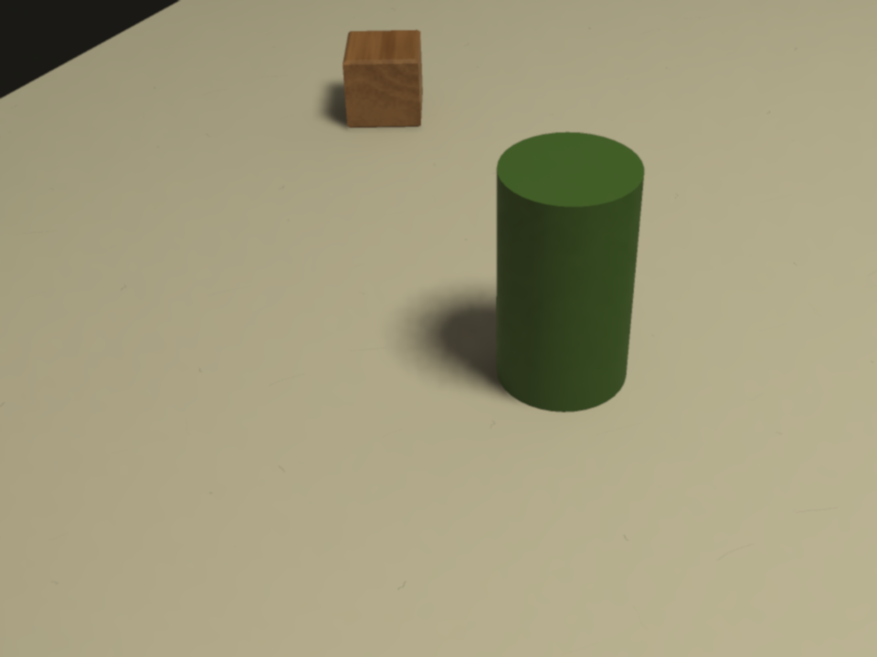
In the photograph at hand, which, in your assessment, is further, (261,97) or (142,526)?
(261,97)

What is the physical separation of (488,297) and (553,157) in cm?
9.3

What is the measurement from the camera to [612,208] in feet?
1.20

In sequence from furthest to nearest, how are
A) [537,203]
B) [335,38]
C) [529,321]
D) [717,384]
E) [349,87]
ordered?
[335,38] → [349,87] → [717,384] → [529,321] → [537,203]

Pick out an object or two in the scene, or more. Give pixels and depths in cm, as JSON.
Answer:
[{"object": "block", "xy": [383, 78], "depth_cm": 56.0}]

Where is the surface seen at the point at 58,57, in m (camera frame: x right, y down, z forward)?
(-0.868, -0.618, 2.758)

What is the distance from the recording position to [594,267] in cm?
37.8

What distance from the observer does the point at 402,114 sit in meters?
0.57

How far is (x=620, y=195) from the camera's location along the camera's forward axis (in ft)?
1.20

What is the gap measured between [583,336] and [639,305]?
0.07 metres

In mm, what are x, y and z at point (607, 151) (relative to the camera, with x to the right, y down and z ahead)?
(54, -57, 388)

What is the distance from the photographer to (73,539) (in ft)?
1.22

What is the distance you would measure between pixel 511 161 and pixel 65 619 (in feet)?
0.63

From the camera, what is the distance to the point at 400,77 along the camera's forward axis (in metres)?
0.56

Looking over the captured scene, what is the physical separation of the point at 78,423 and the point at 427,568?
0.14m

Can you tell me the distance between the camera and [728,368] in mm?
430

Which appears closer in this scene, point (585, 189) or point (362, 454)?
point (585, 189)

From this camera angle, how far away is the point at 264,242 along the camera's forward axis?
0.50 meters
